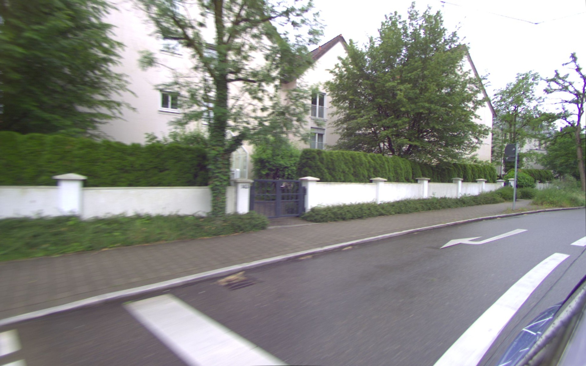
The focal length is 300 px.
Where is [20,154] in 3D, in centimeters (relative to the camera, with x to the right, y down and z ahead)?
(-556, -51, 627)

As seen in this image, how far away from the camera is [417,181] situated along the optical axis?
50.6ft

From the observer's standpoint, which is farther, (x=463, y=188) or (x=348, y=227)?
(x=463, y=188)

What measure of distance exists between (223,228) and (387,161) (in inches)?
350

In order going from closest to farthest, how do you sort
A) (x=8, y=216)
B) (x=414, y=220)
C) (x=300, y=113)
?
1. (x=8, y=216)
2. (x=300, y=113)
3. (x=414, y=220)

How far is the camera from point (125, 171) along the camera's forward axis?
735 centimetres

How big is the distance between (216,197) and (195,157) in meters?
1.30

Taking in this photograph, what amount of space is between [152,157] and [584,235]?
38.9 feet

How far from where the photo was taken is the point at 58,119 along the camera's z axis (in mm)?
8442

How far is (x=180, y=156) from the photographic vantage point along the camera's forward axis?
7973 mm

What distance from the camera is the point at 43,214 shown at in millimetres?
6164

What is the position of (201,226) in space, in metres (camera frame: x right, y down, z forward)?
(-2.10, 1.09, 7.29)

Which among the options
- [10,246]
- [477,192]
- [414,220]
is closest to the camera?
[10,246]

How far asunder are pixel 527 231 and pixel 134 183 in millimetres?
11138

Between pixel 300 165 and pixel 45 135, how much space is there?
737 cm

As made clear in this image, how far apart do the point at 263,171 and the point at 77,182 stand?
784 centimetres

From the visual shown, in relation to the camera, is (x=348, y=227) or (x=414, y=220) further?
(x=414, y=220)

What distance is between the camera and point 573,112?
77.5 ft

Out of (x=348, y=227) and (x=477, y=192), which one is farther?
(x=477, y=192)

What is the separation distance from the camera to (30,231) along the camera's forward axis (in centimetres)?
544

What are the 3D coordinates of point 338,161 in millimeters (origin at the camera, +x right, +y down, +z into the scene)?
(1892, -663, 11642)

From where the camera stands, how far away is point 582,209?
15360mm

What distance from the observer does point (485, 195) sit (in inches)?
719
